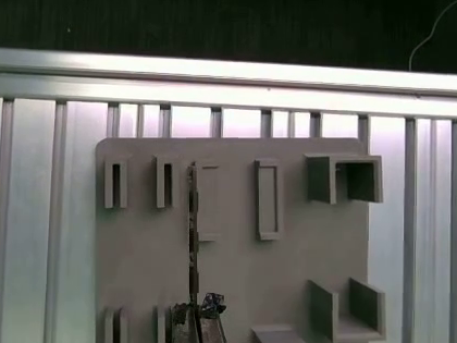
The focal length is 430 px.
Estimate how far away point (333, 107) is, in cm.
34.4
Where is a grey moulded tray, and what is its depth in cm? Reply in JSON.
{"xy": [283, 212], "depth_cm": 33.1}
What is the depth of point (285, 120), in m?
0.34
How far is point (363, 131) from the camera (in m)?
0.35
